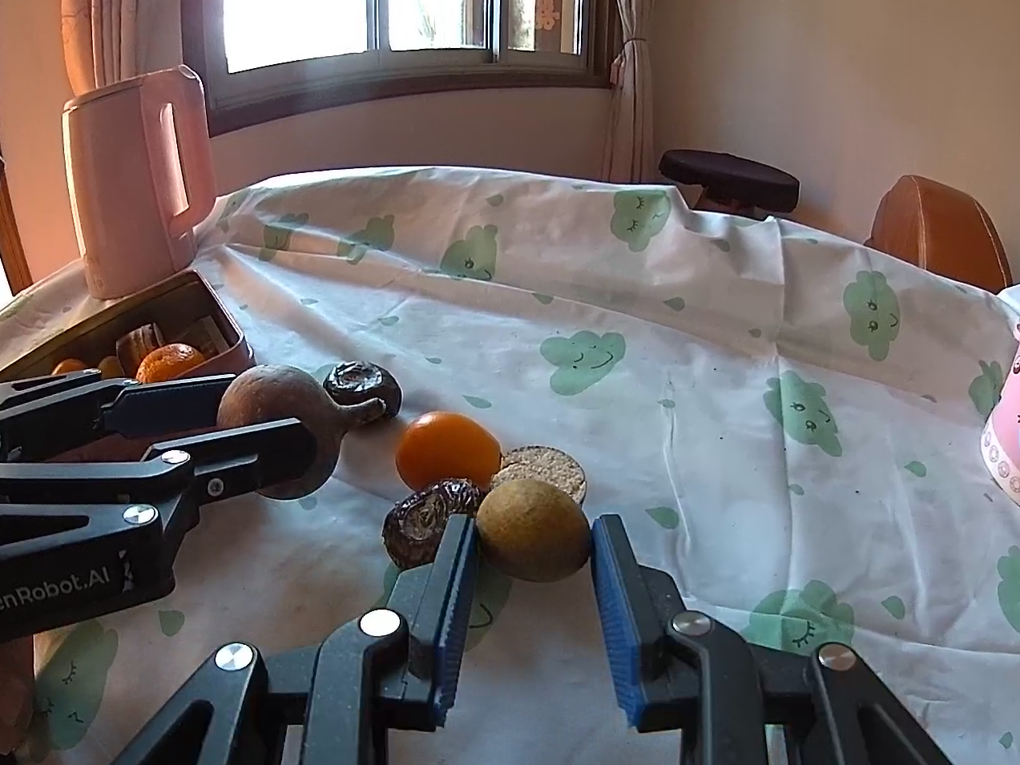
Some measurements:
depth from camera for the brown fruit seen at (268, 390)
(in cm) Roughly is fine. 14cm
From where the camera stands, is the glossy orange fruit seen at (441, 444) or the dark wrinkled fruit seen at (414, 524) closer? the dark wrinkled fruit
Teleop here, how wide is the small round tan fruit seen at (534, 531) so I can set the jaws, in cm? Roughly is fine. 3cm
